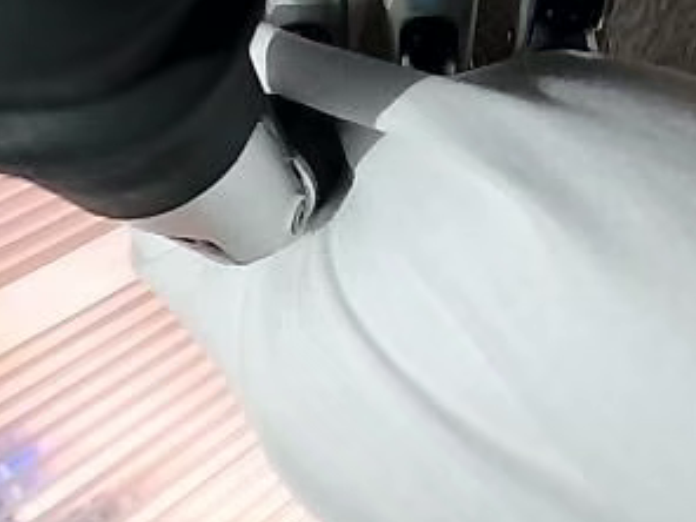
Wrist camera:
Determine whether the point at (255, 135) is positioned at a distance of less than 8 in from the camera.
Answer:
yes
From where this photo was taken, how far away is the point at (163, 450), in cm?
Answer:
~105.2 cm
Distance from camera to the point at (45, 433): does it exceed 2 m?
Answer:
no
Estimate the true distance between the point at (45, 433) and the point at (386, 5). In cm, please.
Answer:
~98.0 cm
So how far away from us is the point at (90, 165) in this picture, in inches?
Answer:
~3.0 in
